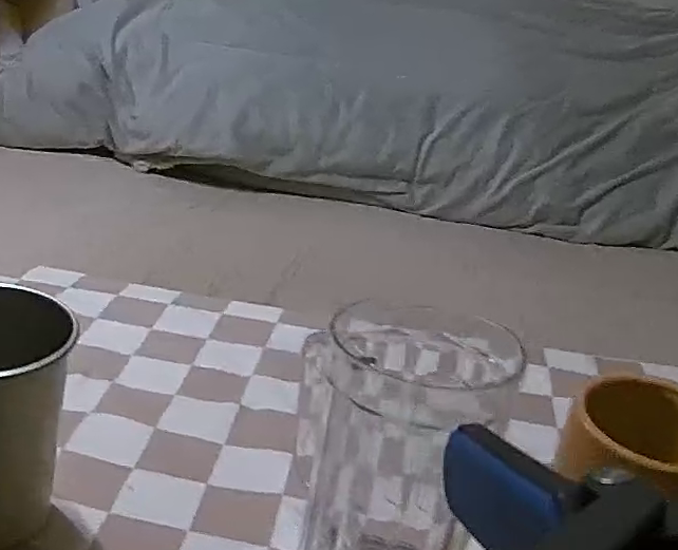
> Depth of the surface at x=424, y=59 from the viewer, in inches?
roughly 45.9 inches
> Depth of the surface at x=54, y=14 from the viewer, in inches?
roughly 57.9 inches
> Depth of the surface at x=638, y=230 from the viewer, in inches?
roughly 43.4 inches
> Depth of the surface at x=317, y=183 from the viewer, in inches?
roughly 44.3 inches
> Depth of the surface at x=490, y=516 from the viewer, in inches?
roughly 4.6 inches
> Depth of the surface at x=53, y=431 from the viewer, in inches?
roughly 12.5 inches
